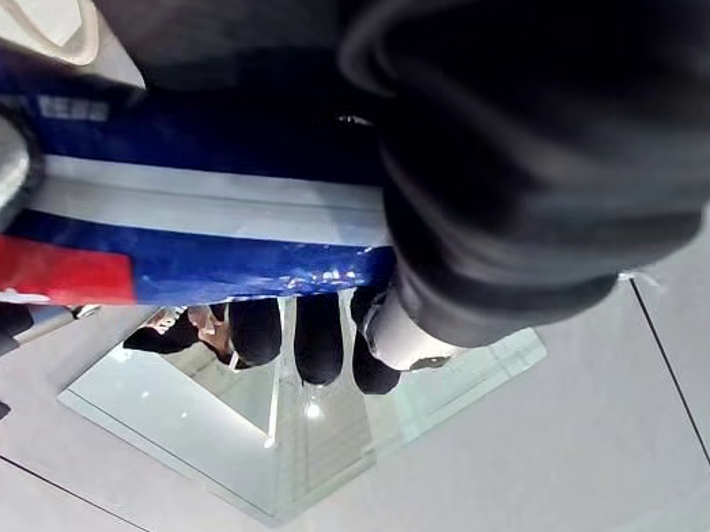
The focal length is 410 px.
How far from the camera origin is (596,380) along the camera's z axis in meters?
0.95

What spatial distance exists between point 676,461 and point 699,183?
4.565 feet

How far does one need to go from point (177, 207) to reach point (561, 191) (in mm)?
73

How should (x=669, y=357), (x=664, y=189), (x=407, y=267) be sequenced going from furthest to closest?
(x=669, y=357), (x=407, y=267), (x=664, y=189)

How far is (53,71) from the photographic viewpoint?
0.08 m

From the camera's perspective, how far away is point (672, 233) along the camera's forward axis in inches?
2.64

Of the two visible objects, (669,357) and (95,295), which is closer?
(95,295)

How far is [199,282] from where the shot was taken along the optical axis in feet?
0.31

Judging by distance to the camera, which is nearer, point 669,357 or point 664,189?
point 664,189

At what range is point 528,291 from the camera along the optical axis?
3.25 inches

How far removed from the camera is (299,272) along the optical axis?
0.10 meters

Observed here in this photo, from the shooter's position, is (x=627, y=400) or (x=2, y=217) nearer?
(x=2, y=217)

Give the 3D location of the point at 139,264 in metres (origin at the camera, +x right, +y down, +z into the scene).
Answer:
(-0.046, 0.000, 0.090)

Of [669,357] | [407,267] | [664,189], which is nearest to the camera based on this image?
[664,189]

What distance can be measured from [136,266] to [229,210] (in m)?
0.02

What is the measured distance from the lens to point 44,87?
8.2 centimetres

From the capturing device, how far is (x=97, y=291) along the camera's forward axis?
0.09 metres

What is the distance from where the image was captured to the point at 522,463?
1.03 m

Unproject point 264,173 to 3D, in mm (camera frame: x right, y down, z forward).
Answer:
(-20, -20, 93)

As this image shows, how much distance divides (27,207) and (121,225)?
0.056 feet

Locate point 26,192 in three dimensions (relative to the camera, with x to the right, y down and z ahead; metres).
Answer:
(-0.062, -0.014, 0.081)

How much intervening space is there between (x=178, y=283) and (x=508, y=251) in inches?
2.76

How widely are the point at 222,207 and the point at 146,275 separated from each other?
0.02 metres
